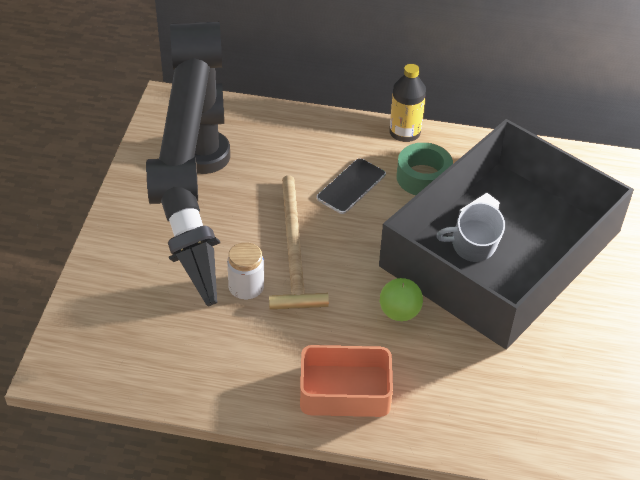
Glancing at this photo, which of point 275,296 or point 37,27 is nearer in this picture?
point 275,296

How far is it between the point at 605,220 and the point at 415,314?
0.407 m

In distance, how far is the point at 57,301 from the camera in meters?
2.077

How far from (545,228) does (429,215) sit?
23.7 centimetres

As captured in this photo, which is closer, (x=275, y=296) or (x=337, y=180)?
(x=275, y=296)

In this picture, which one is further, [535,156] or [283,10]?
[283,10]

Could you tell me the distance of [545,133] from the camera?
8.439 feet

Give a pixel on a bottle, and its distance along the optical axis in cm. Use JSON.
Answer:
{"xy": [407, 105], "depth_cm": 232.1}

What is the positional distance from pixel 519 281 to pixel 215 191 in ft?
2.100

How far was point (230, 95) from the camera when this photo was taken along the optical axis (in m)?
2.487

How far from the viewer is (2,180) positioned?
11.809ft

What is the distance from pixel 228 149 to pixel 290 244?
28.9cm

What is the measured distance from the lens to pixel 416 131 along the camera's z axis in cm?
238.4

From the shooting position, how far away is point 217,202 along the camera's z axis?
89.00 inches

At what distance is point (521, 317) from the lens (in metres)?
1.991

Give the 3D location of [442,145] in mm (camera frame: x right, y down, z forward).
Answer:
(263, -203, 2392)

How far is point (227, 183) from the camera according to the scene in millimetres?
2298

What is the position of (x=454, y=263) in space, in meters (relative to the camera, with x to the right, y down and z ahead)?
(0.261, 0.046, 2.161)
